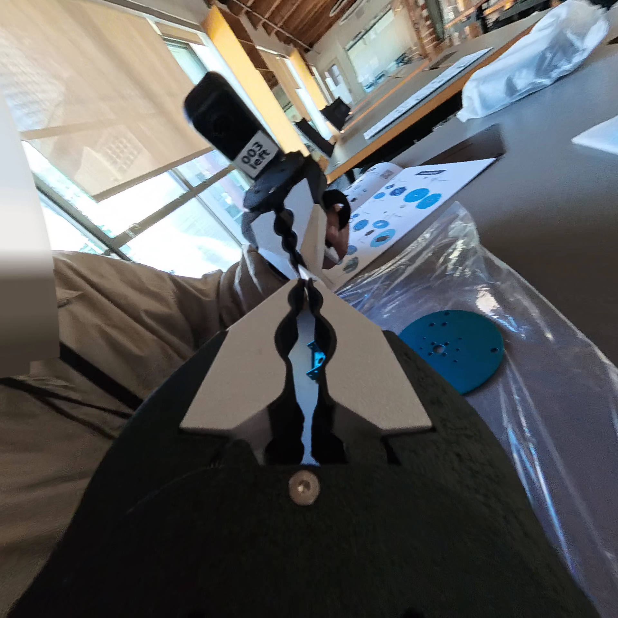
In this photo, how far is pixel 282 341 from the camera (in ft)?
0.310

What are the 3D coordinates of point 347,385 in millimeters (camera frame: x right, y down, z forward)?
(11, 22, 75)

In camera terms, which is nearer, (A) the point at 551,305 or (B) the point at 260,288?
(A) the point at 551,305

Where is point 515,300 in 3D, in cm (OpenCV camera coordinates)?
(14.9, -0.6, 18.7)

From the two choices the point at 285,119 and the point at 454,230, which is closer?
the point at 454,230

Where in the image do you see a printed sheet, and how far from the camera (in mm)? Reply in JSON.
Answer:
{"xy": [408, 197], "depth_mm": 425}

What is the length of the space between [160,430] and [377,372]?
6.0cm

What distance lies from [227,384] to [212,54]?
17.980 ft

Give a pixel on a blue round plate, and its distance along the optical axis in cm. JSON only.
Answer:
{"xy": [451, 351], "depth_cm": 19.0}

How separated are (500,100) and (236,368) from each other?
60.9 centimetres

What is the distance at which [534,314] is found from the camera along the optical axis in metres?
0.172

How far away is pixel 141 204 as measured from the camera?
2178 mm

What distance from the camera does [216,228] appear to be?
2.931 metres

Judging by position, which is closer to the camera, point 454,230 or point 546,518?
point 546,518

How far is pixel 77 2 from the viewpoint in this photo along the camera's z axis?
2.078m

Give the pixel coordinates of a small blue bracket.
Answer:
[316, 362]

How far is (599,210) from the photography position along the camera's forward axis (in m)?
0.197

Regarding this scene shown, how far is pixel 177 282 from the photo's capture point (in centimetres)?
44.6

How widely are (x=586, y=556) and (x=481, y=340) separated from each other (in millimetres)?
111

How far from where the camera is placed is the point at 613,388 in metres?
0.125
